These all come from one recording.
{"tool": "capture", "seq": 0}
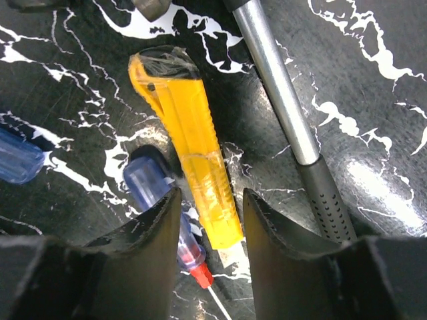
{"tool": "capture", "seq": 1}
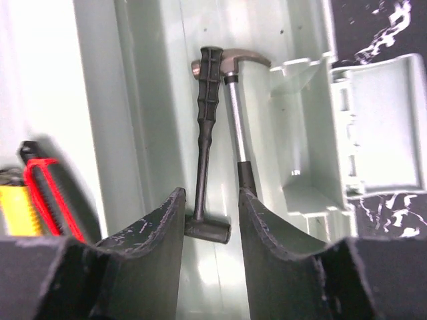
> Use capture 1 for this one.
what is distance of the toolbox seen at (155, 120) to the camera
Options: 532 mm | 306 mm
306 mm
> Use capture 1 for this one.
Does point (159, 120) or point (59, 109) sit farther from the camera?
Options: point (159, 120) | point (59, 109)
point (159, 120)
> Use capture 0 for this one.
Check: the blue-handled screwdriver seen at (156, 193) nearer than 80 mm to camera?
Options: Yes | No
No
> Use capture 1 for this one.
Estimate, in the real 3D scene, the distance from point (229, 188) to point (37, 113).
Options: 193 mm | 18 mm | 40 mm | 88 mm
193 mm
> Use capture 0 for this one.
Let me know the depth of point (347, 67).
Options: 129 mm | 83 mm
129 mm
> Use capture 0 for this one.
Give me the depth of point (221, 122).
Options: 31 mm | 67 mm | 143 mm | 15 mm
143 mm
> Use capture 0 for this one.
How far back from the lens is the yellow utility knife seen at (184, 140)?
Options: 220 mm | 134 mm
134 mm
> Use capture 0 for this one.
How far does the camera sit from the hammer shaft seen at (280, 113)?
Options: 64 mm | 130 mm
130 mm
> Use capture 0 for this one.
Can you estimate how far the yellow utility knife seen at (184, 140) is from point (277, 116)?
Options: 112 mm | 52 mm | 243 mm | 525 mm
52 mm
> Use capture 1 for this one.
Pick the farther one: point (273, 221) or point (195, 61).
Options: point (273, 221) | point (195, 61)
point (195, 61)
